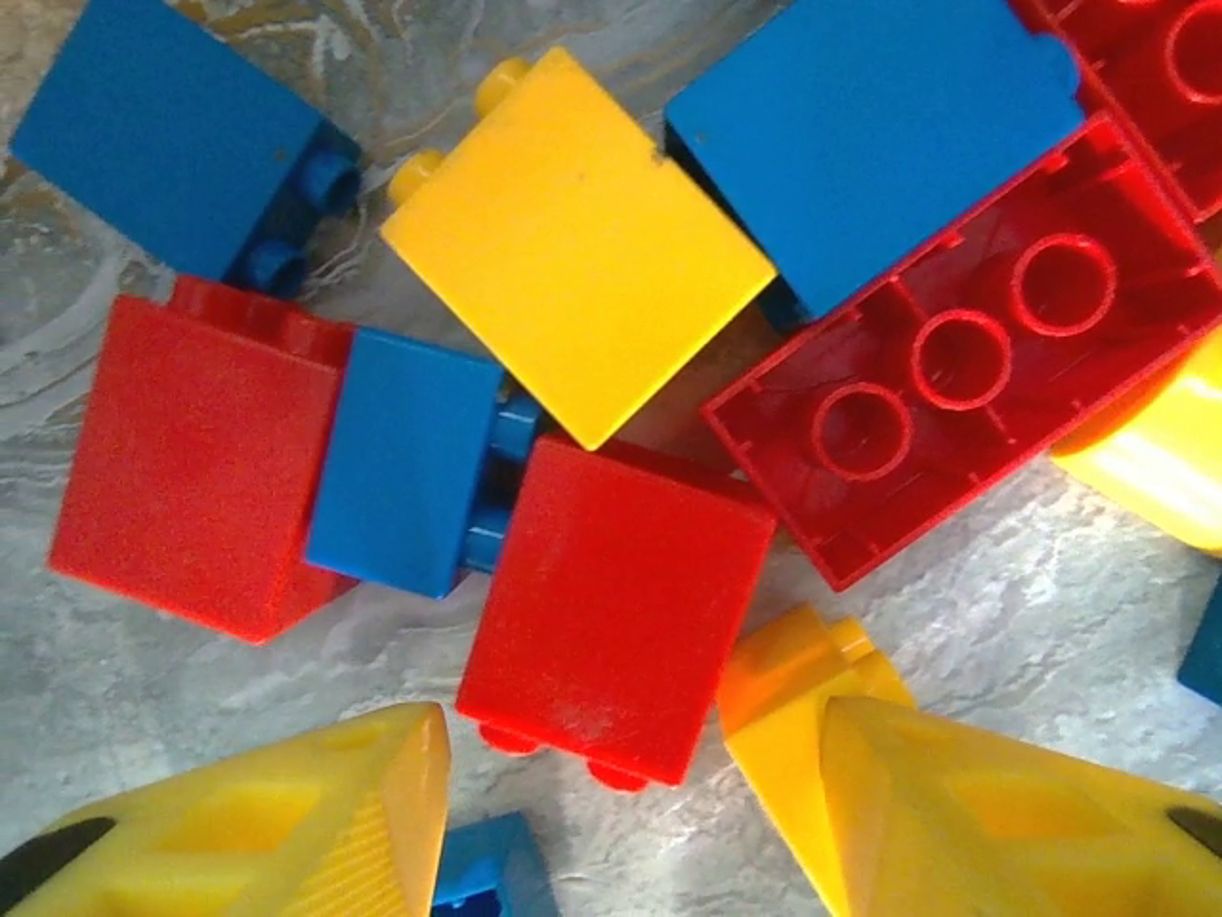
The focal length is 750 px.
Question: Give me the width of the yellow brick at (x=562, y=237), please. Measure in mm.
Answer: Roughly 38 millimeters.

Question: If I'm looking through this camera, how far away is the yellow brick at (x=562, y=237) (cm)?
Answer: Roughly 9.1 centimeters.

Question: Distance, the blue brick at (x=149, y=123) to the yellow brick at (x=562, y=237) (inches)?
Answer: Roughly 2.7 inches.

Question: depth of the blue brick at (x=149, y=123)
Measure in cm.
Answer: Roughly 10.8 centimeters.

